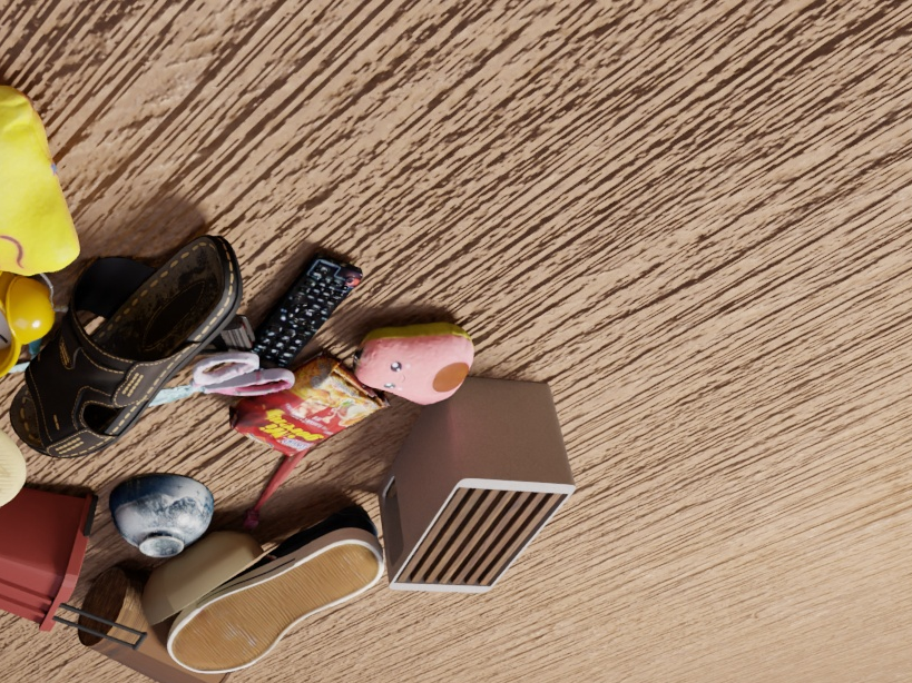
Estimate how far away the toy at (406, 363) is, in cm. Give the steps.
Edges: (355, 361), (473, 361)
Physical span across the line of sight ≈ 10.4 cm
Span in the image = 473 − 355 = 118 px
Focal length ≈ 1020 px
Distance from the camera = focal length × physical span / span in the image = 1020 × 10.4 / 118 = 89.9 cm
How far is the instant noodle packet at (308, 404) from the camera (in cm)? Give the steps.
Edges: (238, 432), (348, 369)
Physical span across the line of sight ≈ 11.9 cm
Span in the image = √((348 − 238)² + (432 − 369)²) = 127 px
Distance from the camera = focal length × physical span / span in the image = 1020 × 11.9 / 127 = 95.6 cm
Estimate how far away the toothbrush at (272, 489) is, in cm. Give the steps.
Edges: (299, 451), (244, 528)
Physical span across the line of sight ≈ 10.1 cm
Span in the image = √((299 − 244)² + (528 − 451)²) = 95 px
Distance from the camera = focal length × physical span / span in the image = 1020 × 10.1 / 95 = 108.4 cm
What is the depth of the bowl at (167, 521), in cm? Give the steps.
Edges: (108, 506), (214, 506)
Physical span across the line of sight ≈ 11.4 cm
Span in the image = 214 − 108 = 106 px
Distance from the camera = focal length × physical span / span in the image = 1020 × 11.4 / 106 = 109.7 cm
